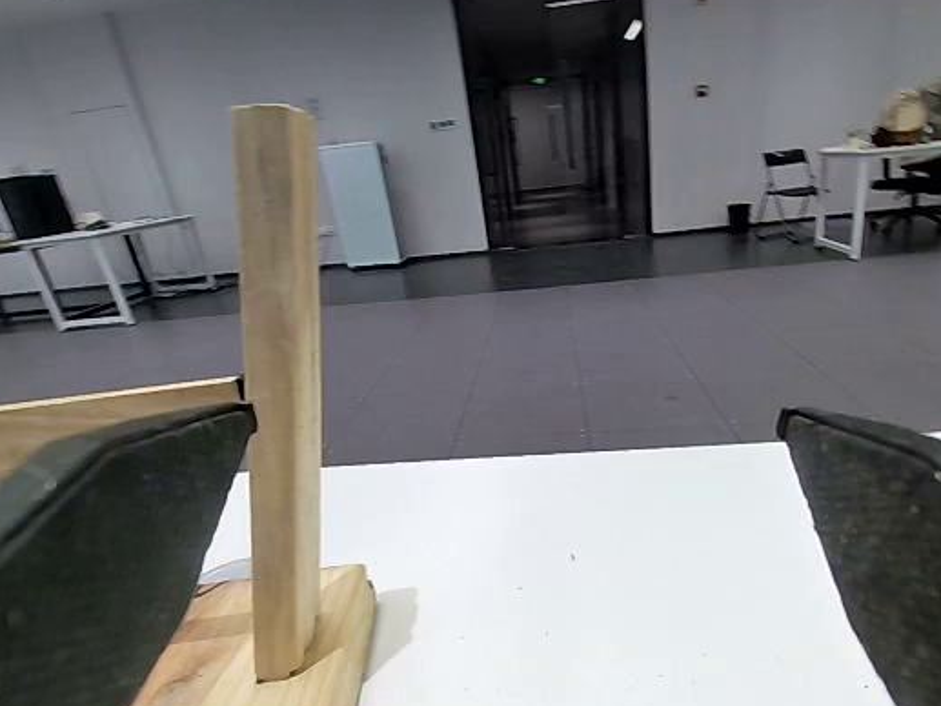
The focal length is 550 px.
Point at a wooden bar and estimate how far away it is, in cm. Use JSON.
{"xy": [273, 133], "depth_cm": 18.7}
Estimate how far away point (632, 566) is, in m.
0.293
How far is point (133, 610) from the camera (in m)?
0.067
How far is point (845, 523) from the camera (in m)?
0.080
